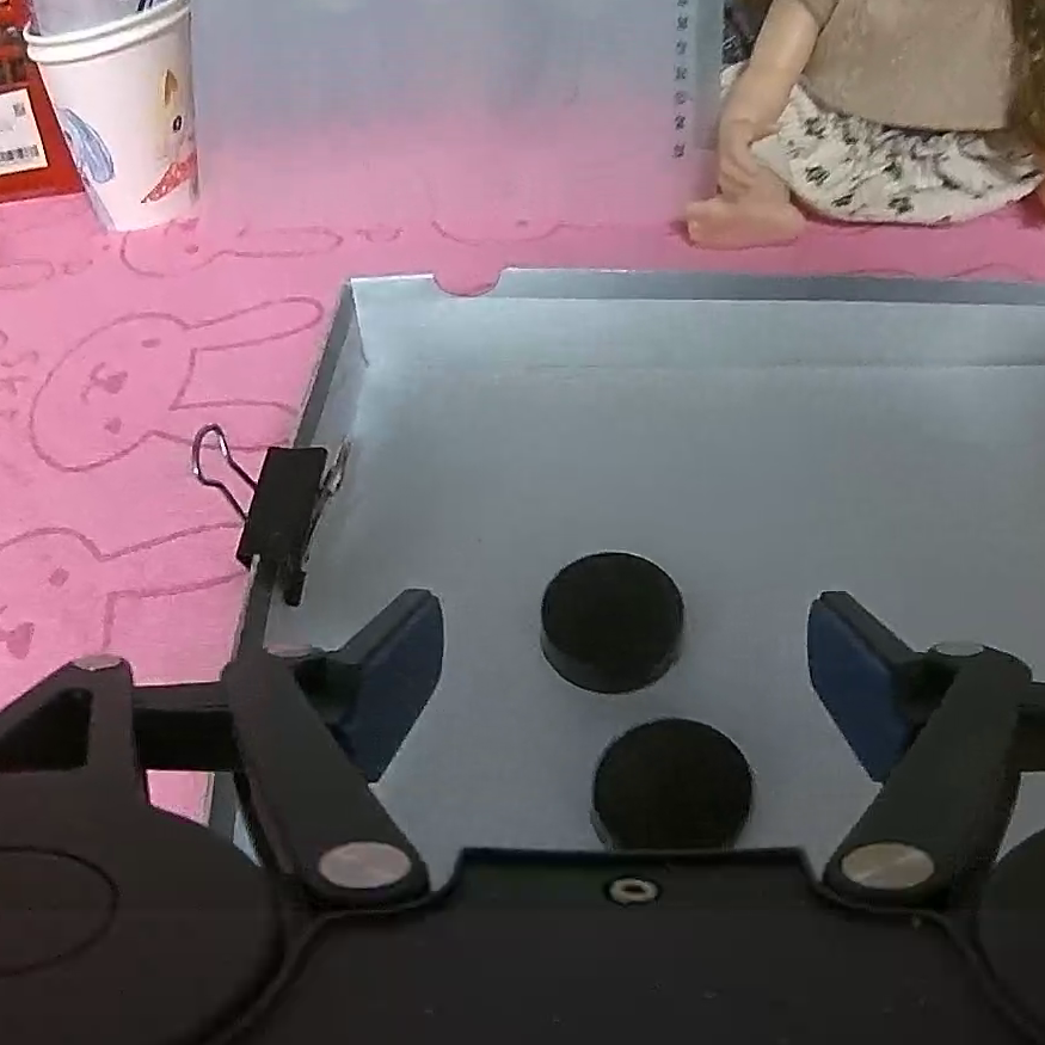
the black puck at pixel <612, 622> width, estimated: 33 mm
nearer item, the grey tray at pixel <755, 345> vs the black puck at pixel <612, 622>: the black puck
